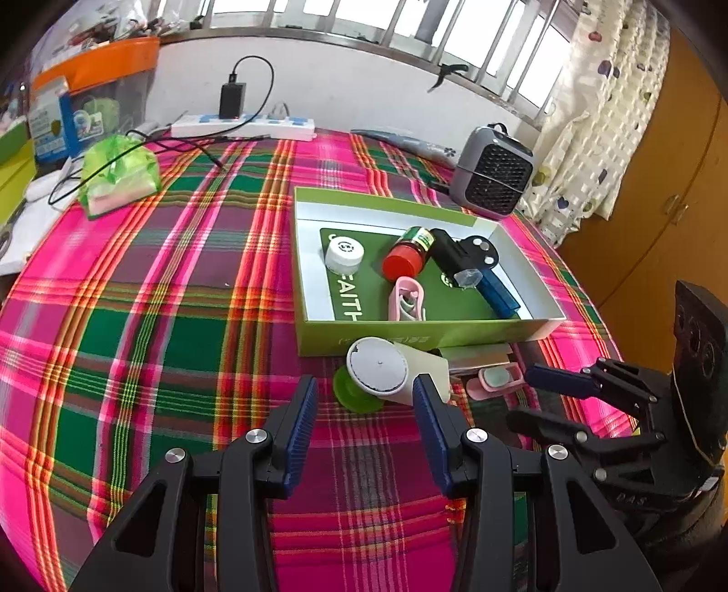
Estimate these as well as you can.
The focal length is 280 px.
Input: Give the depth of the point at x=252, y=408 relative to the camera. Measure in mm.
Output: Somewhere near 136 mm.
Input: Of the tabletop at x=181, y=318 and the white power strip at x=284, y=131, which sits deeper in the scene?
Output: The white power strip.
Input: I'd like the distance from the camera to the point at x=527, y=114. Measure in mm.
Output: 615 mm.
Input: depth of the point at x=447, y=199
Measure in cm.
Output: About 38.0 cm from the camera.
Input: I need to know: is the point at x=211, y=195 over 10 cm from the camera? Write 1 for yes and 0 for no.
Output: 1
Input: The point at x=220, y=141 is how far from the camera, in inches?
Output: Somewhere near 13.5 in.
